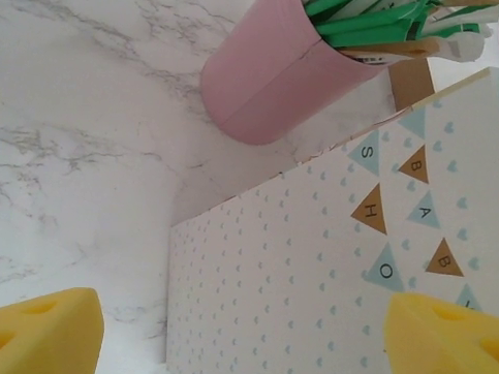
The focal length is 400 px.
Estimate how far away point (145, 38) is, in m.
0.369
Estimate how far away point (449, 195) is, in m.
0.120
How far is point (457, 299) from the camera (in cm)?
11.1
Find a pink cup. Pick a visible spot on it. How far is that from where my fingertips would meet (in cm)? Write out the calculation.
Where the fingertips would meet: at (244, 313), depth ≈ 9.5 cm
Pink cup: at (275, 73), depth ≈ 29.2 cm
Forward = object depth − fingertip depth = 29.2 − 9.5 = 19.7 cm
Right of the fingertips ≈ 2.5 cm
Down from the fingertips ≈ -11.2 cm
Straight-line distance = √(forward² + right² + down²) = √(19.7² + 2.5² + (-11.2)²) = 22.8 cm
